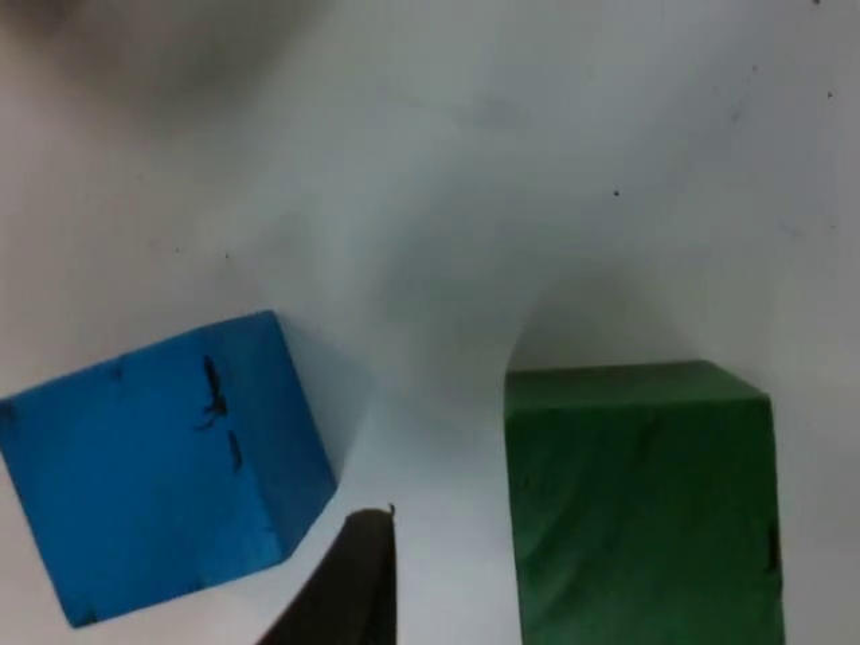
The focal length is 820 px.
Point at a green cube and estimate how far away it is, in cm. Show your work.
Position in the image: (638, 504)
Endpoints: (512, 515), (776, 500)
Apparent size = sqrt((776 - 512)^2 + (515 - 500)^2) = 264 px
Actual size ≈ 4.9 cm
Distance = focal length * actual size / apparent size = 820 * 4.9 / 264 = 15.2 cm
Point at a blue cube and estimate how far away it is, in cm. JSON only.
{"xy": [163, 464], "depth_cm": 16.6}
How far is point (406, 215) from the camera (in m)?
0.207
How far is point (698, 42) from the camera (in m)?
0.196
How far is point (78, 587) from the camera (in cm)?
17.0
